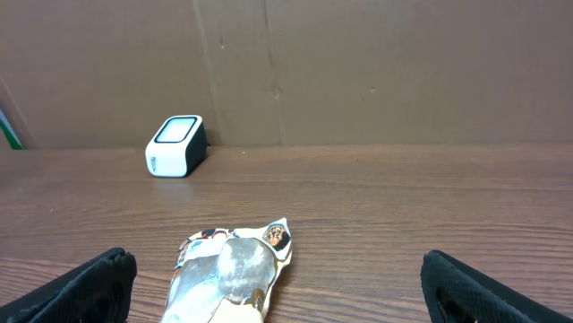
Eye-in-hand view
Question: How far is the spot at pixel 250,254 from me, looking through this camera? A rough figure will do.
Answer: 30 cm

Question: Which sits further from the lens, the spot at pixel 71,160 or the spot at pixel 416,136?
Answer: the spot at pixel 71,160

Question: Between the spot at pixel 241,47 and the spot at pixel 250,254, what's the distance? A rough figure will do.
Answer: 43 cm

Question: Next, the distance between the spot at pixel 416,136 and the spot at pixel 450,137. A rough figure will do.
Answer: 6 cm

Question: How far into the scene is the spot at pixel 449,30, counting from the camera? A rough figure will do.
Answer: 49 cm

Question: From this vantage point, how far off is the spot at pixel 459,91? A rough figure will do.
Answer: 53 cm

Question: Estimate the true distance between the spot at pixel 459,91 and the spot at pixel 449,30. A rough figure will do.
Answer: 11 cm

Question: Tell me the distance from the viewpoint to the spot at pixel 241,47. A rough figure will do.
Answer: 58 cm

